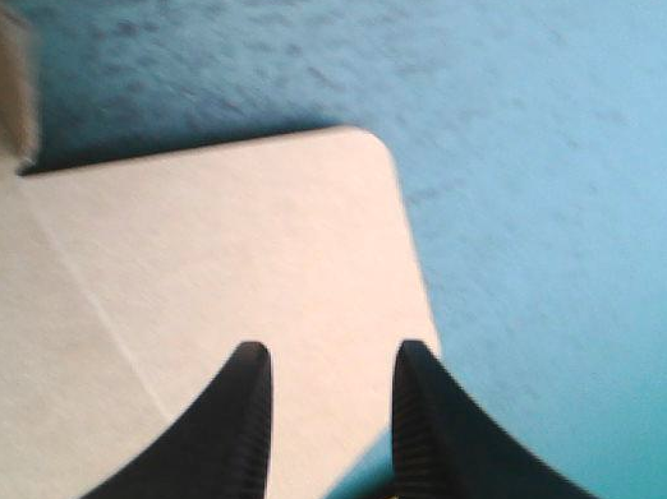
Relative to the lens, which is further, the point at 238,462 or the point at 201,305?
the point at 201,305

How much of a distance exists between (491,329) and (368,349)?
5.8 centimetres

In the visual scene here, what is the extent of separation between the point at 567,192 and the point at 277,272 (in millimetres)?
120

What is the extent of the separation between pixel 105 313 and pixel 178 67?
76mm

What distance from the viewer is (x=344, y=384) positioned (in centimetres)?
23.5

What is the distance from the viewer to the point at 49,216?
0.571 ft

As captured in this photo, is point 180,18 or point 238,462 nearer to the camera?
point 238,462

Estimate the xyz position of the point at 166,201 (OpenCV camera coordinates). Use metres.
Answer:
(-0.049, -0.014, 0.184)

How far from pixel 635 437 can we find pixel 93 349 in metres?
0.270

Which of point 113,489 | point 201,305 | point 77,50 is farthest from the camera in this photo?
point 201,305

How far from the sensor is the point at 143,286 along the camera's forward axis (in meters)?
0.190

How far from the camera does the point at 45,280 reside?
181 millimetres

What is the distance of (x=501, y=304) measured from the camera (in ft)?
0.843

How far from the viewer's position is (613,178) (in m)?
0.253

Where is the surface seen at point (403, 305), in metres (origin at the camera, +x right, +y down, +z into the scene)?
(0.026, 0.021, 0.233)

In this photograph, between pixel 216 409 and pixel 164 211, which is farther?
pixel 164 211

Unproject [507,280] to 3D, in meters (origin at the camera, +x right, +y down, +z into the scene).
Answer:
(0.069, 0.012, 0.253)

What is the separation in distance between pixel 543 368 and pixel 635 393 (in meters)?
0.065

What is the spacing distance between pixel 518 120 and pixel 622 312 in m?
0.116

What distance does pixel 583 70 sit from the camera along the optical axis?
0.226 meters

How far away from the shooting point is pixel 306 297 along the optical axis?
21.4 cm

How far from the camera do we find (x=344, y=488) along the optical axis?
0.256m

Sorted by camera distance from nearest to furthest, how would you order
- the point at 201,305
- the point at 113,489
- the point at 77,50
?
1. the point at 113,489
2. the point at 77,50
3. the point at 201,305
